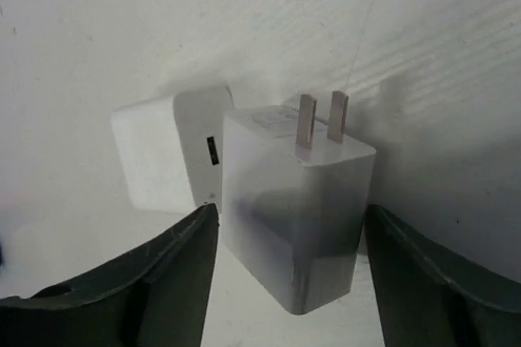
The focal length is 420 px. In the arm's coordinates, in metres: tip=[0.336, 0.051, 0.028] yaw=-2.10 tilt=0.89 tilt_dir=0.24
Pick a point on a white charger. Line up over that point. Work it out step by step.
White charger: at (298, 175)
Spot straight below the gripper: (291, 215)
Offset right in the image ≈ 0.019 m
Offset up in the image ≈ 0.024 m
Image right, in the arm's axes = (cos(yaw), sin(yaw)) = (cos(-2.10), sin(-2.10)) = (-0.505, -0.863)
Image up, in the arm's axes = (-sin(yaw), cos(yaw)) = (0.863, -0.505)
Move = offset right × image right + offset up × image up = 0.019 × (-0.505, -0.863) + 0.024 × (0.863, -0.505) = (0.011, -0.029) m
Target = tip + move = (0.336, 0.051) + (0.011, -0.029) = (0.347, 0.022) m
Distance to move = √(0.011² + (-0.029)²) = 0.031 m
Lined up to begin with (within 0.02 m)? 0.031 ≥ 0.02, so no
